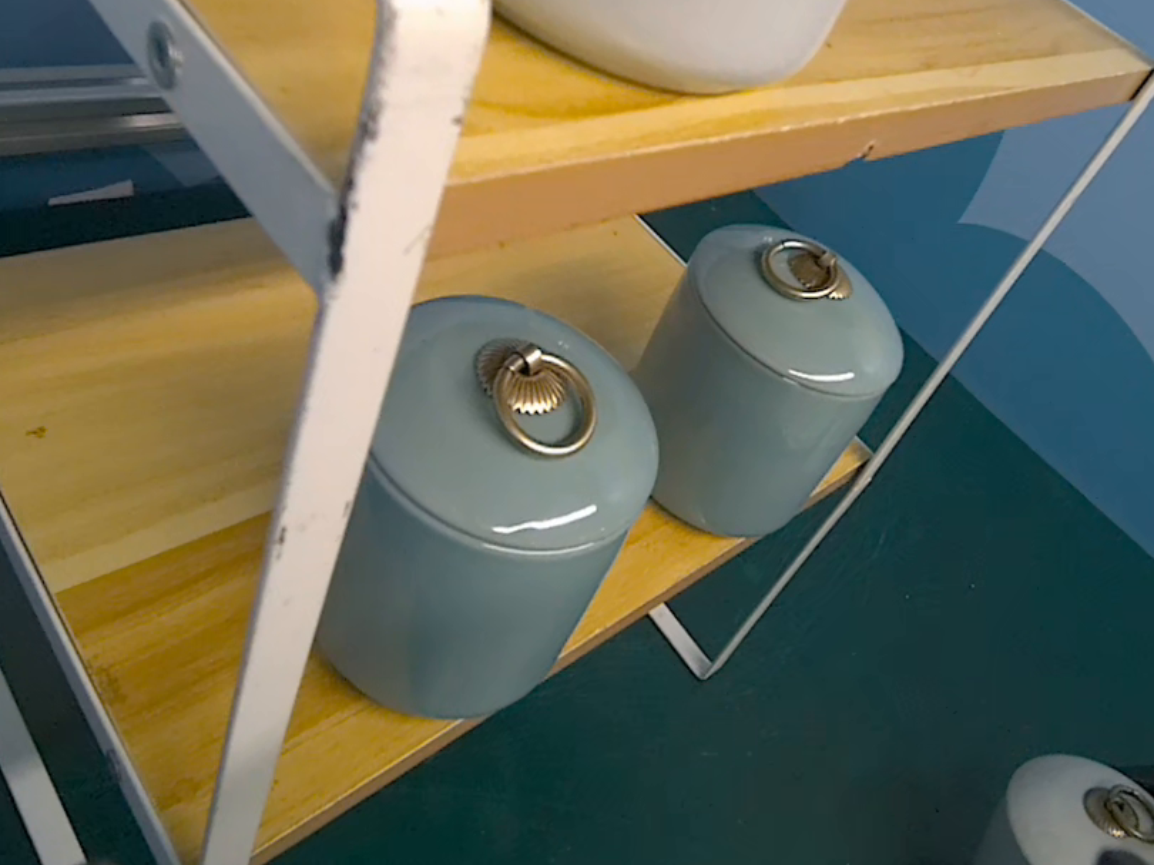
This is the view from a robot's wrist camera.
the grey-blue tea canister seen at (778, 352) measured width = 69 mm
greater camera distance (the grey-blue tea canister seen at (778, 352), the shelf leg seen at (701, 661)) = the shelf leg
